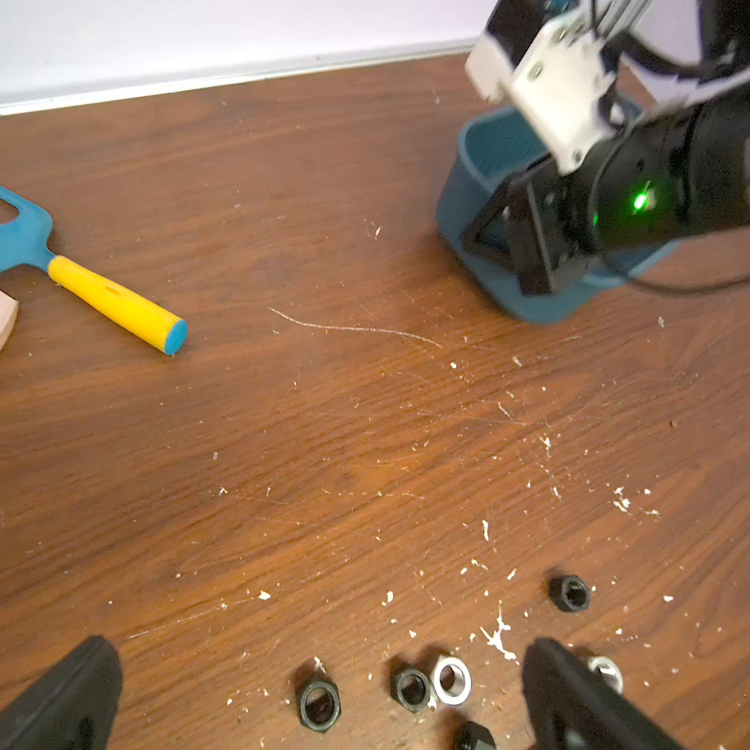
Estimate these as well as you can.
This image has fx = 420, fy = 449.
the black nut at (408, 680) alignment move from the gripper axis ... right: 6 cm, down: 16 cm
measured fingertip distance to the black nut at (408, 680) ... 20 cm
